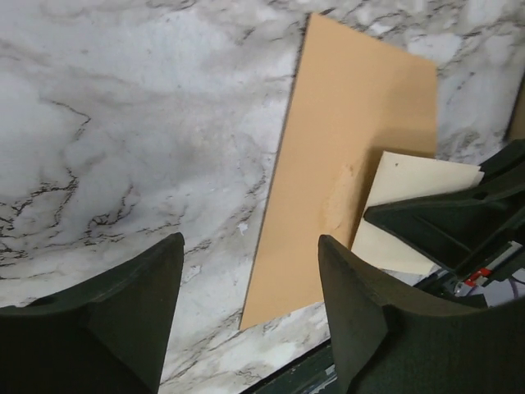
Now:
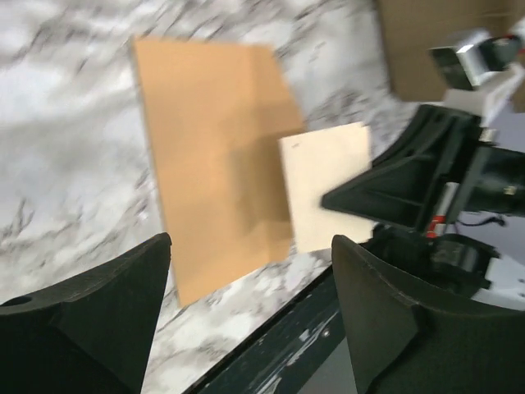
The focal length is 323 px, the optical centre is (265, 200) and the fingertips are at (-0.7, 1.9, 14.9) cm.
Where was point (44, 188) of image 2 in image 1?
[157, 176]
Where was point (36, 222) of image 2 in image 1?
[135, 215]
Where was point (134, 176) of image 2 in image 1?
[250, 180]
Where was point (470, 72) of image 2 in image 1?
out of view
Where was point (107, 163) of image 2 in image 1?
[230, 160]
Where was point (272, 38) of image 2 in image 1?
[435, 55]
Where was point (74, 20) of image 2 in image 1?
out of view
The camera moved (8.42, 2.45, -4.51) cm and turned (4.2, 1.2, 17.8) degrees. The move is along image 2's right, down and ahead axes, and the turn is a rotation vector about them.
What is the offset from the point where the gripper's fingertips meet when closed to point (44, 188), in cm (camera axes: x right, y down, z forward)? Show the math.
Match in image 1: (157, 176)
Lens distortion: small
With the camera's turn undone = (157, 176) rotated by (-4.2, -1.2, -17.8) degrees = (151, 235)
Disparity in x = 151 - 44 = 107 px
Pixels from centre = 151 - 265 = -114 px
Depth = (focal length * move right - pixels from centre * move ahead) / disparity = (323 * 8.42 - (-114) * (-4.51)) / 107 = (2719.66 - 514.14) / 107 = 2205.52 / 107 = 20.6 cm
Right of the camera ≈ -14.3 cm
Down from the camera ≈ -0.8 cm
From the fingertips = (right, down, depth) - fingertips = (-14.3, -0.8, 20.6) - (-0.7, 1.9, 14.9) = (-13.6, -2.7, 5.7) cm
Is that point where the fingertips would close? no
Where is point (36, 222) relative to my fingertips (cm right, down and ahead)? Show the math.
Match in image 1: (135, 215)
Lens distortion: small
With the camera's turn undone = (135, 215) rotated by (-4.2, -1.2, -17.8) degrees = (140, 280)
Disparity in x = 140 - 36 = 104 px
Pixels from centre = 140 - 265 = -125 px
Depth = (focal length * move right - pixels from centre * move ahead) / disparity = (323 * 8.42 - (-125) * (-4.51)) / 104 = (2719.66 - 563.75) / 104 = 2155.91 / 104 = 20.7 cm
Right of the camera ≈ -14.9 cm
Down from the camera ≈ 1.4 cm
From the fingertips = (right, down, depth) - fingertips = (-14.9, 1.4, 20.7) - (-0.7, 1.9, 14.9) = (-14.2, -0.5, 5.8) cm
Is that point where the fingertips would close? no
